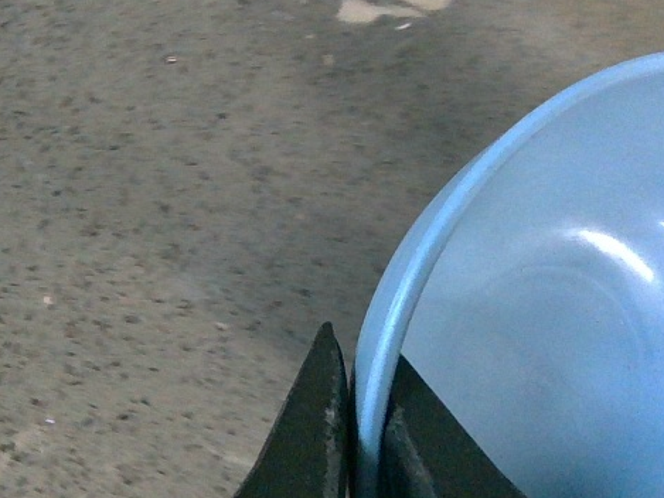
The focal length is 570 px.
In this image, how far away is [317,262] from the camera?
0.179 m

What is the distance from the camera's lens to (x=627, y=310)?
0.145 metres

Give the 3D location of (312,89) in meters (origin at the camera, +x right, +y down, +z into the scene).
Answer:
(-0.007, -0.053, 0.186)

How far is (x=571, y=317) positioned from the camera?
142 millimetres

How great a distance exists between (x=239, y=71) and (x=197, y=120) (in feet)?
0.074

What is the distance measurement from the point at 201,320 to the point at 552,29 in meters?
0.190

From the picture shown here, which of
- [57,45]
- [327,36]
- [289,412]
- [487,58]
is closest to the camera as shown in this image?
[289,412]

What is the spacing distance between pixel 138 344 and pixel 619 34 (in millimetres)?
245

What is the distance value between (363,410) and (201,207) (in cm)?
10.3

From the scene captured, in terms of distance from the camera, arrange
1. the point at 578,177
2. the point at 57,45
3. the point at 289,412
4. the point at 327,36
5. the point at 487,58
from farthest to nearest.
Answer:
the point at 487,58 → the point at 327,36 → the point at 57,45 → the point at 578,177 → the point at 289,412

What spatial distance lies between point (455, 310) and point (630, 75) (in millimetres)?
61

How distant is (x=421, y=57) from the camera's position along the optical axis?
0.208 m

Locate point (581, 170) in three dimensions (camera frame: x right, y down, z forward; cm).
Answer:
(5.4, -1.7, 12.5)

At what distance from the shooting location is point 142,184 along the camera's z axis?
0.157 meters

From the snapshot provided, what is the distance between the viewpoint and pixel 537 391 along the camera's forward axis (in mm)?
139

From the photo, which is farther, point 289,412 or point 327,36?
point 327,36

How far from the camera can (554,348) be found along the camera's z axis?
14.1 cm

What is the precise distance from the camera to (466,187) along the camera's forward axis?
0.081 meters

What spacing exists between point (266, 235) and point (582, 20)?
17.9 centimetres

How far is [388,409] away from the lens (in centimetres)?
7.9

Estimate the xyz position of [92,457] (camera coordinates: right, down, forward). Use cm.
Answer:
(-6.2, 5.4, 14.4)

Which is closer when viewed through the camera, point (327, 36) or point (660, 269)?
point (660, 269)

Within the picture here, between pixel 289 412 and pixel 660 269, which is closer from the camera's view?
pixel 289 412
